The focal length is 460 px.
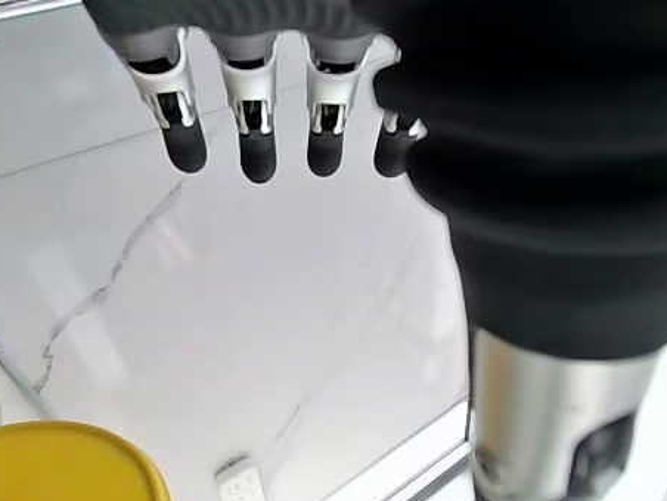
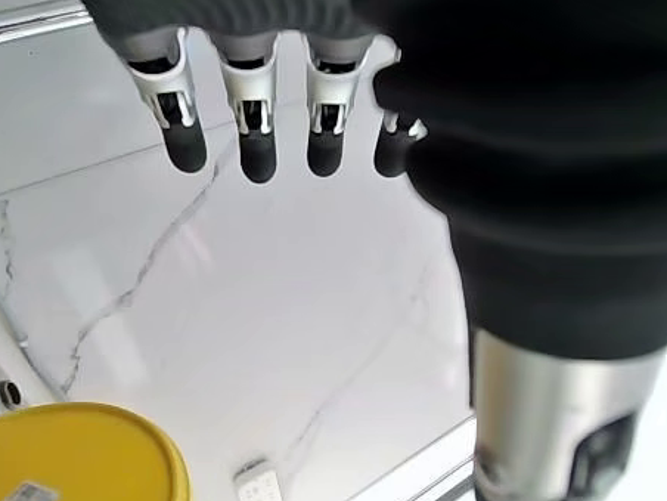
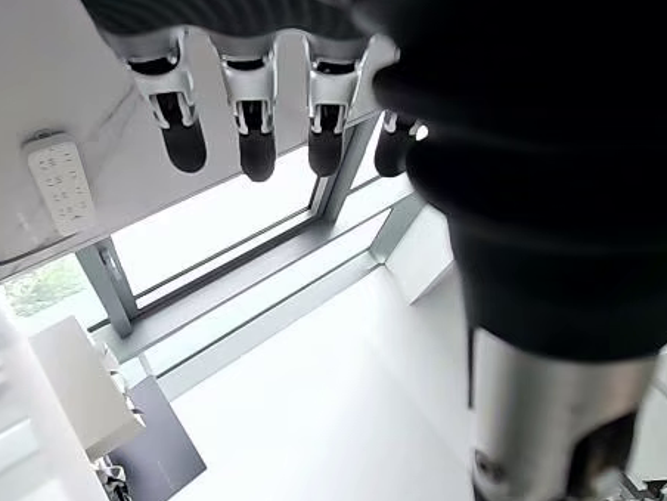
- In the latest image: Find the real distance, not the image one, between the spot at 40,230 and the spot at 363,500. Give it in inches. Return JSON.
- {"result_in": 84.5}
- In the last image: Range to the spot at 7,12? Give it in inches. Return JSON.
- {"result_in": 21.1}
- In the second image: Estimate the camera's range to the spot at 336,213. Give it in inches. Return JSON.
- {"result_in": 26.7}
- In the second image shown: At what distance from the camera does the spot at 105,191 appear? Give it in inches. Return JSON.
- {"result_in": 19.5}
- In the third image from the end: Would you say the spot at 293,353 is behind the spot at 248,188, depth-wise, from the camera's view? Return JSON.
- {"result": true}
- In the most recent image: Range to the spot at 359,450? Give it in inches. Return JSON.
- {"result_in": 97.5}
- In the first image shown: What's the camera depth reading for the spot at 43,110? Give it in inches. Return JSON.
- {"result_in": 17.4}
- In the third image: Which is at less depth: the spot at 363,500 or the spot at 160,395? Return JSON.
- {"result": "spot at 160,395"}
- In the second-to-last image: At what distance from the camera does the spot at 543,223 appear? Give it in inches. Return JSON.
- {"result_in": 2.1}
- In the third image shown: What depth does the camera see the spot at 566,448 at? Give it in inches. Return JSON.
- {"result_in": 2.6}
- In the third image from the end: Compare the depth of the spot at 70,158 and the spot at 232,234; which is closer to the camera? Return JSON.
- {"result": "spot at 70,158"}
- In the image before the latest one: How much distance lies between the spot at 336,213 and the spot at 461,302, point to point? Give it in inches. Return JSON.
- {"result_in": 15.5}
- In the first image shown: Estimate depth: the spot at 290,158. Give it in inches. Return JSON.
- {"result_in": 24.3}
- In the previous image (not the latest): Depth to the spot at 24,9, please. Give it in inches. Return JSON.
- {"result_in": 13.9}
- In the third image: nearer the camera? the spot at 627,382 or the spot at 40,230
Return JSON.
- {"result": "spot at 627,382"}
